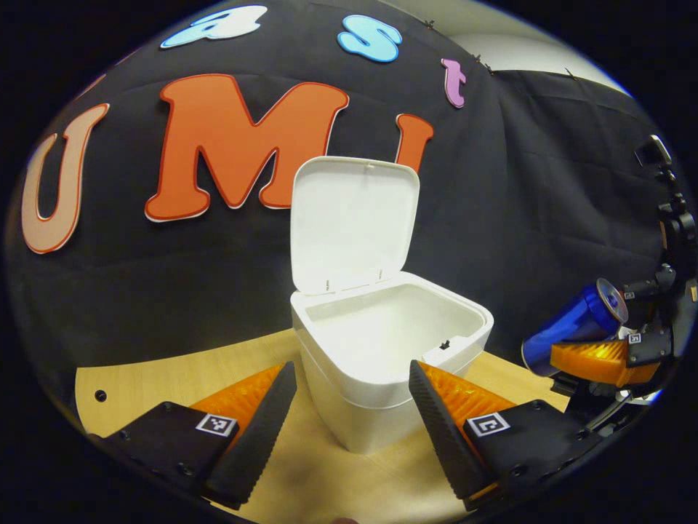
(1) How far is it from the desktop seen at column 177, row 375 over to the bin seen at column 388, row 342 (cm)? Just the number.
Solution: 51.5
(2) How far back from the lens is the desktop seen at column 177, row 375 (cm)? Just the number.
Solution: 38.6
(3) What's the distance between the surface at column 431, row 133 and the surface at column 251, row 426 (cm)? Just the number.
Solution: 81.8
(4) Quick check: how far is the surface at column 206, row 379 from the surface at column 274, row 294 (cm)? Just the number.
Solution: 30.3
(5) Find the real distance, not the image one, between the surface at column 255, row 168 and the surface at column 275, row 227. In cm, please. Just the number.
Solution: 14.9
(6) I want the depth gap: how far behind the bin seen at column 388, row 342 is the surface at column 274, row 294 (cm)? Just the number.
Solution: 10.9
